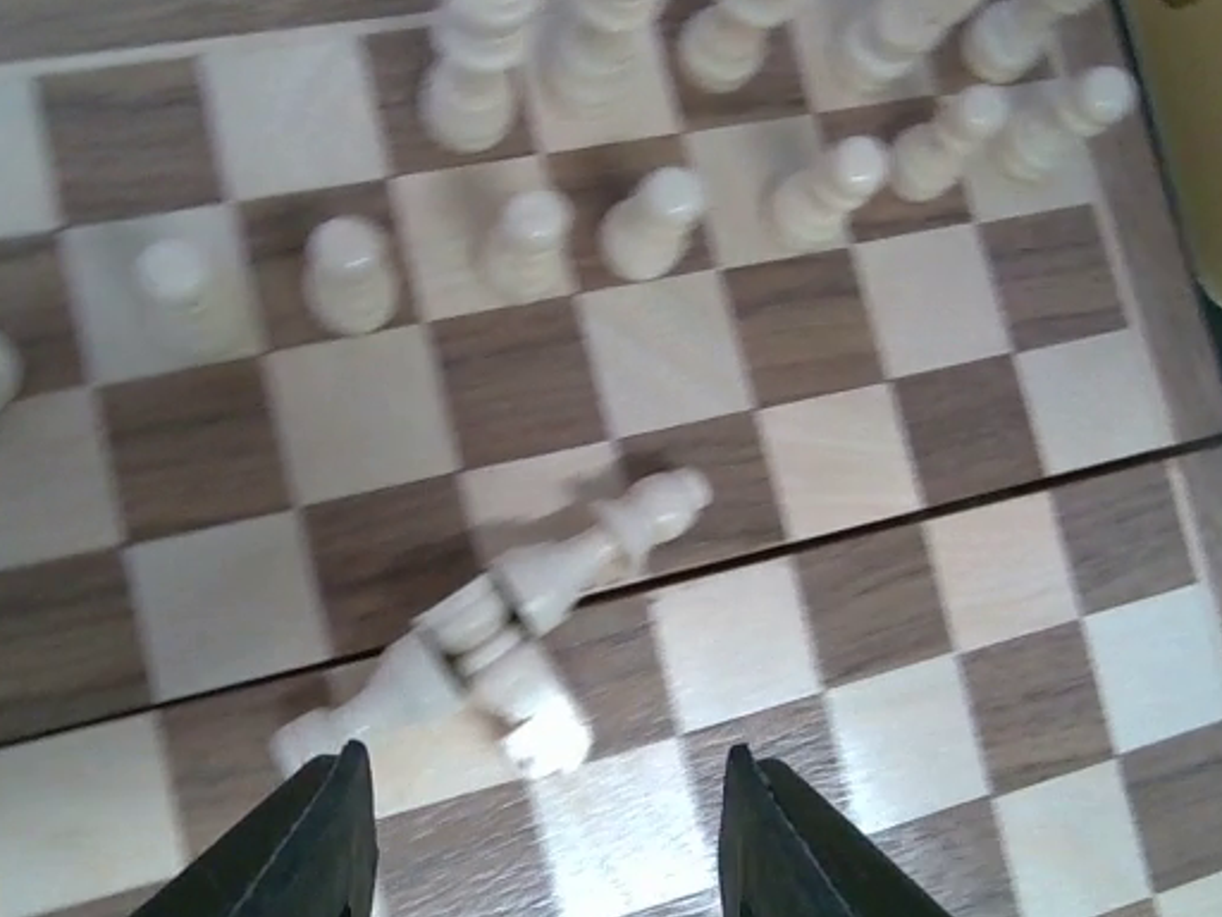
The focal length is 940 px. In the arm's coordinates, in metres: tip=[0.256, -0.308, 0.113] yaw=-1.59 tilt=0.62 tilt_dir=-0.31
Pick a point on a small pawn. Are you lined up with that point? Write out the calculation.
Small pawn: at (932, 154)
Spot straight below the gripper: (467, 723)
Gap right in the picture ≈ 0.091 m
Gap up in the picture ≈ 0.113 m
Picture right, in the arm's axes = (cos(yaw), sin(yaw)) = (cos(-1.59), sin(-1.59)) = (-0.019, -1.000)
Picture up, in the arm's axes = (-sin(yaw), cos(yaw)) = (1.000, -0.019)
Move = gap right × picture right + gap up × picture up = 0.091 × (-0.019, -1.000) + 0.113 × (1.000, -0.019) = (0.111, -0.093) m
Target = tip + move = (0.256, -0.308) + (0.111, -0.093) = (0.367, -0.401) m
Length of the move = √(0.111² + (-0.093)²) = 0.145 m
Lined up (within 0.02 m)? 0.145 ≥ 0.02, so no
